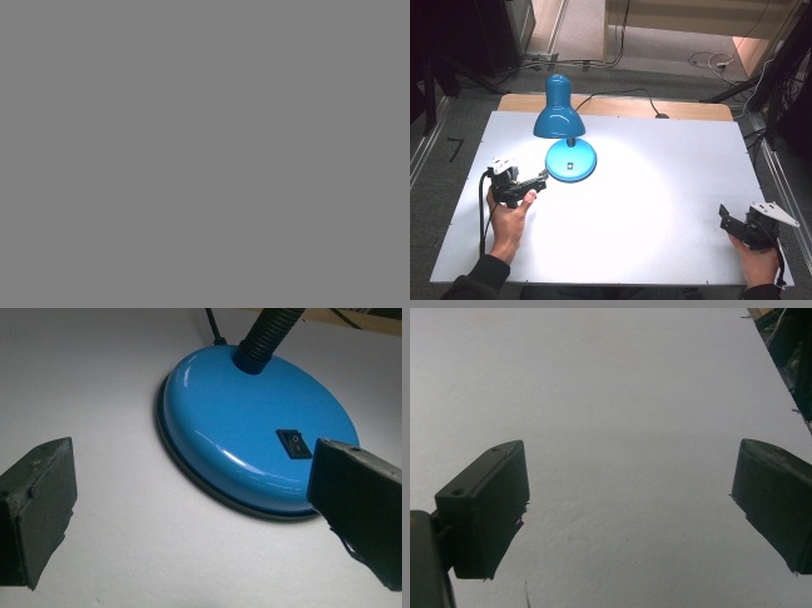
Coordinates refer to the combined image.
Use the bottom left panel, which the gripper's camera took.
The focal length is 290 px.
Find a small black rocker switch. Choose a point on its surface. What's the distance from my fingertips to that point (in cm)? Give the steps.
Where the fingertips would meet: at (188, 453), depth: about 11.2 cm
Small black rocker switch: at (295, 444), depth: about 16.9 cm
Ahead = object depth - fingertip depth = 16.9 - 11.2 = 5.7 cm
Right of the fingertips: about 6.8 cm
Down from the fingertips: about -0.5 cm
Straight-line distance = sqrt(ahead^2 + right^2 + down^2) = sqrt(5.7^2 + 6.8^2 + (-0.5)^2) = 8.9 cm
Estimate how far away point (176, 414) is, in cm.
17.2
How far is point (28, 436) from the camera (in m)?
0.161
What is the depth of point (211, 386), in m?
0.187
